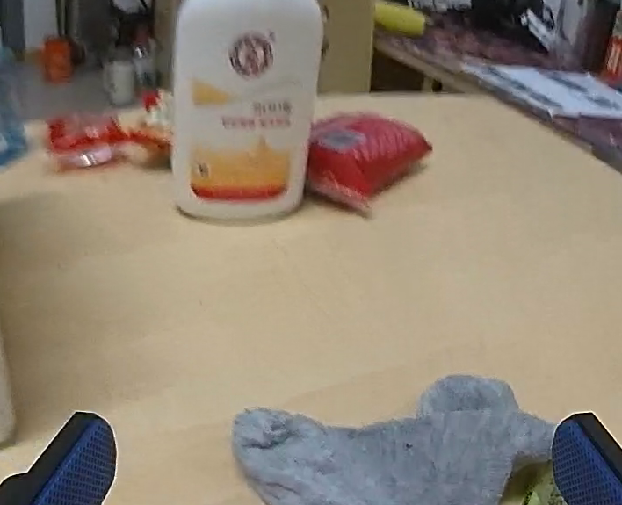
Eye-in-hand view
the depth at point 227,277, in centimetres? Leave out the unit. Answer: 27.4
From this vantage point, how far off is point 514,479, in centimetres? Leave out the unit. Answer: 18.3
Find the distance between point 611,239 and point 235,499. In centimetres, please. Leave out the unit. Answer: 33.4
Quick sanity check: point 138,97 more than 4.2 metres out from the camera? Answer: No
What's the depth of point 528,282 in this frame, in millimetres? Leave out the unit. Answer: 303
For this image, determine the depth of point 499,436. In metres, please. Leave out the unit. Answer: 0.154
